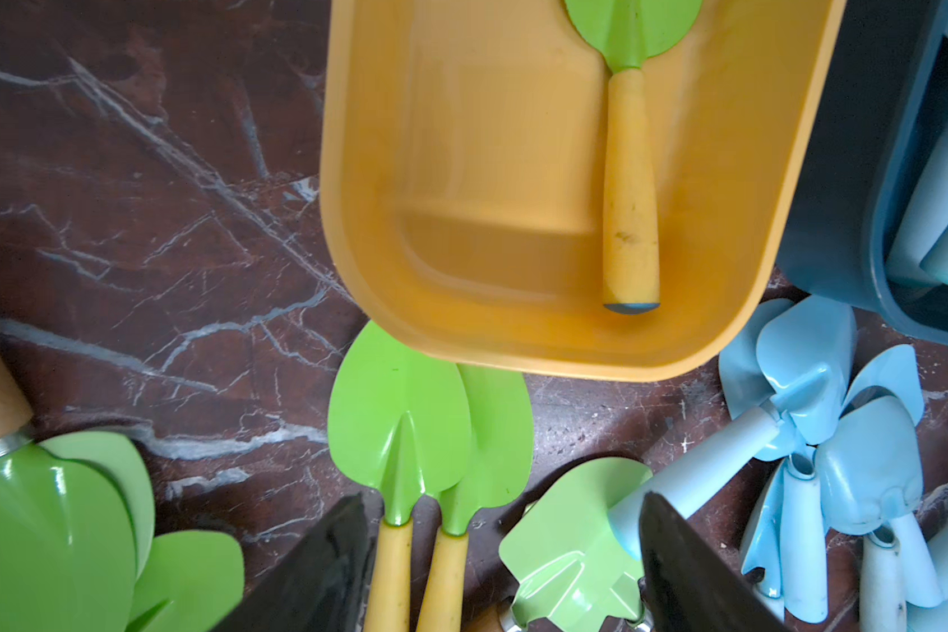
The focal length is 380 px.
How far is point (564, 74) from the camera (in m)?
0.18
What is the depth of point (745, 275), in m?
0.15
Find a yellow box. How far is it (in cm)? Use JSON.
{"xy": [338, 198], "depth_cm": 11.2}
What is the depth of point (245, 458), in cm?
18.6
